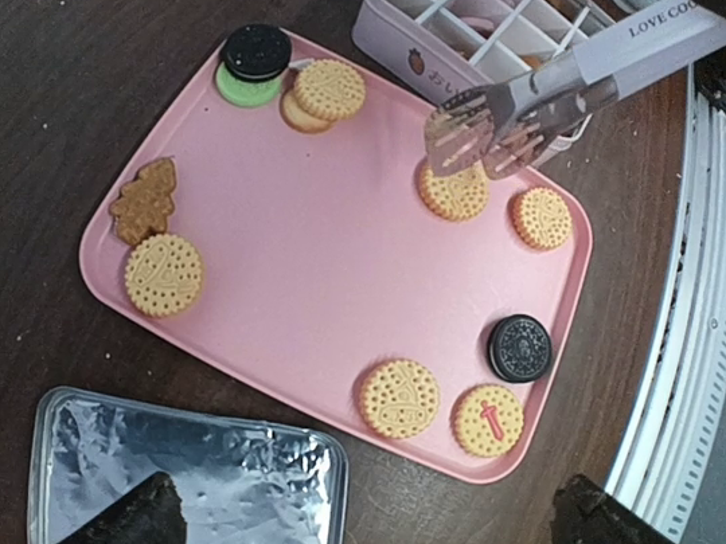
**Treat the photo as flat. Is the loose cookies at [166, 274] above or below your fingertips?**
above

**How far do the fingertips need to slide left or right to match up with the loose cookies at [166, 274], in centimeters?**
11.4 to the left

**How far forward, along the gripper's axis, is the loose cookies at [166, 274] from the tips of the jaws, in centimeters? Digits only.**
15.2

